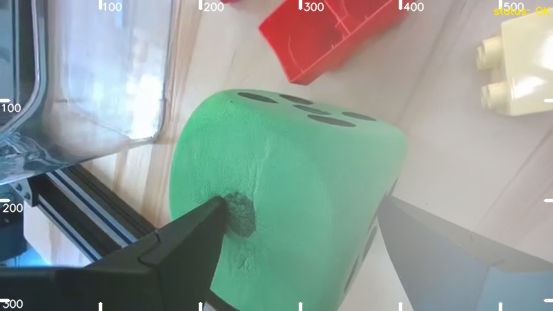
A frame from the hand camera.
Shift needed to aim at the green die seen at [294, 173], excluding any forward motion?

left: 0.6cm, up: 2.3cm

